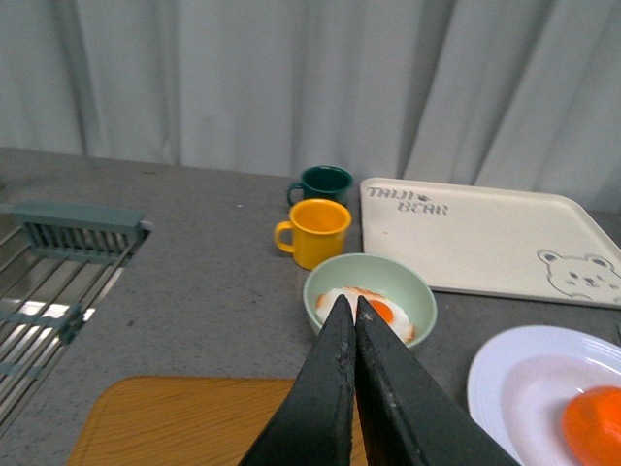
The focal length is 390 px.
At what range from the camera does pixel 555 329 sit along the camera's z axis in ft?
1.319

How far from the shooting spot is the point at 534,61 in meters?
0.545

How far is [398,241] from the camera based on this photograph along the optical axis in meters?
0.566

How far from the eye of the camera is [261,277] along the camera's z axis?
0.488 meters

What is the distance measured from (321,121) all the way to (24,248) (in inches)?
19.70

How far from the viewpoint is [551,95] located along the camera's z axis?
57.2 centimetres

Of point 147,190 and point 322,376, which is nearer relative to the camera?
point 322,376

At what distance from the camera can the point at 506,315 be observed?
0.463m

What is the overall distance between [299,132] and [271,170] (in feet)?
0.286

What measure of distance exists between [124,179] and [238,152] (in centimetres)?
20.2

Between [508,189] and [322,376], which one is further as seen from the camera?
[508,189]

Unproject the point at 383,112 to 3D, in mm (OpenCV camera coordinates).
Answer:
(119, -204, 621)

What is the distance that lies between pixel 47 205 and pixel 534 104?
75.1cm

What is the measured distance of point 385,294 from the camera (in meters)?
0.441

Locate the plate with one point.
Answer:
(505,383)

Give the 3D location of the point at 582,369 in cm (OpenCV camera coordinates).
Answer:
(26.9, 12.9, 37.9)

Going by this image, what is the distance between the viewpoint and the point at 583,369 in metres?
0.379

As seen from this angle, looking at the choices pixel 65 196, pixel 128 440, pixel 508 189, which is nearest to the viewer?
pixel 128 440
